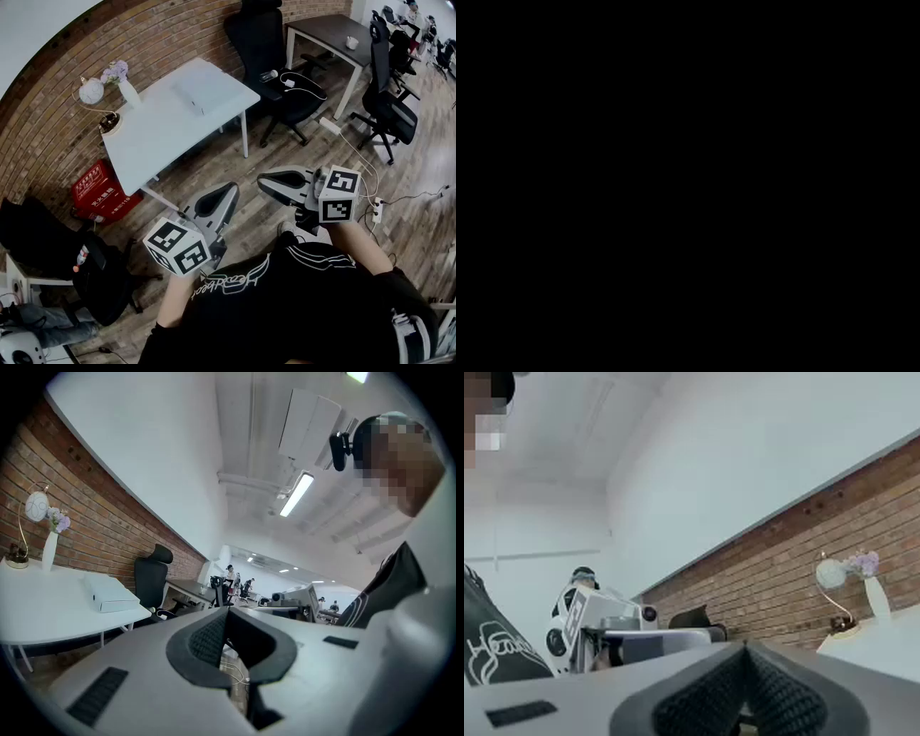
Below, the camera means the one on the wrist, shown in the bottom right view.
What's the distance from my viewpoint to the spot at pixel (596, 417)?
206.3 centimeters

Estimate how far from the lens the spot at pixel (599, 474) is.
298.9 centimeters

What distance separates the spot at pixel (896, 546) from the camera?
68.1 centimeters

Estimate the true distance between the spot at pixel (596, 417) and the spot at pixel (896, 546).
281.6 centimeters

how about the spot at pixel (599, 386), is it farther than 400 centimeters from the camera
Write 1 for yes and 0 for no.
0

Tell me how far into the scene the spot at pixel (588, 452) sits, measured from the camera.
253.3 centimeters

